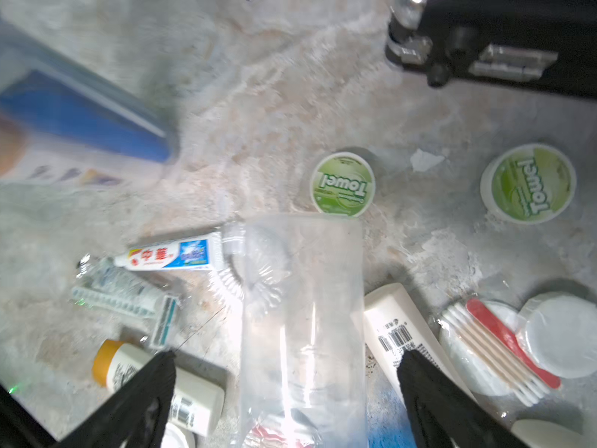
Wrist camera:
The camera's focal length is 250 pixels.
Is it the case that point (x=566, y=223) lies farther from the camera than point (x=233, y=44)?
no
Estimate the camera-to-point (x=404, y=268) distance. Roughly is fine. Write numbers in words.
nineteen centimetres
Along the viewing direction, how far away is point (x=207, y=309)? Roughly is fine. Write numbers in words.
twenty-two centimetres
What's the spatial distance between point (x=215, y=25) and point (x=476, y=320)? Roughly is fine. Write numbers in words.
twenty-nine centimetres
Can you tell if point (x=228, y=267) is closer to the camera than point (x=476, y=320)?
no
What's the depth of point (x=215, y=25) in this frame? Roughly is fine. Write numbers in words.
twenty-one centimetres
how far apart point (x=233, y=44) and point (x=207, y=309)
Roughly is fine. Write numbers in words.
twenty-one centimetres
